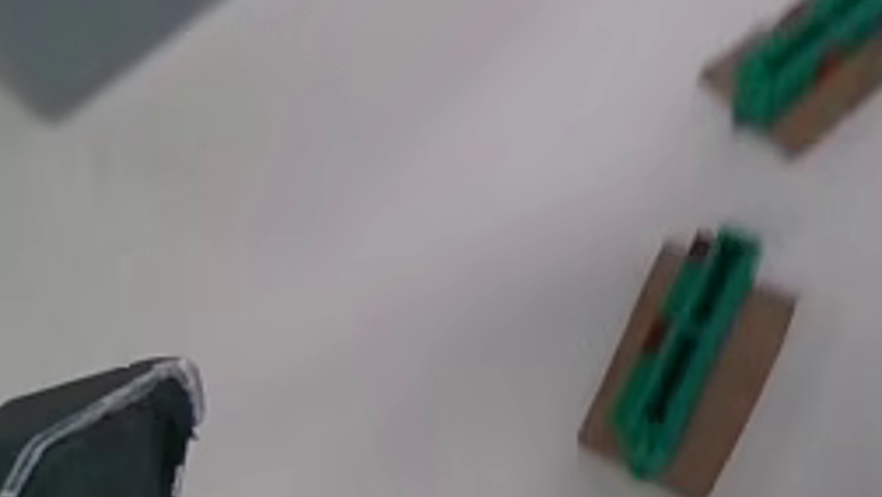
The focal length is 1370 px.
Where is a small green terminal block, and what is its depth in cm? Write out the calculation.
Position in the image: (705, 295)
Edges: (627, 466), (737, 232)
Apparent span = sqrt((737 - 627)**2 + (466 - 232)**2) = 259 px
Real span ~ 4.5 cm
Depth = focal length * real span / apparent span = 1370 * 4.5 / 259 = 23.8 cm
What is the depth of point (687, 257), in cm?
23.8
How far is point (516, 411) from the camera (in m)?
0.23
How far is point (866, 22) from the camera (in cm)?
25.8
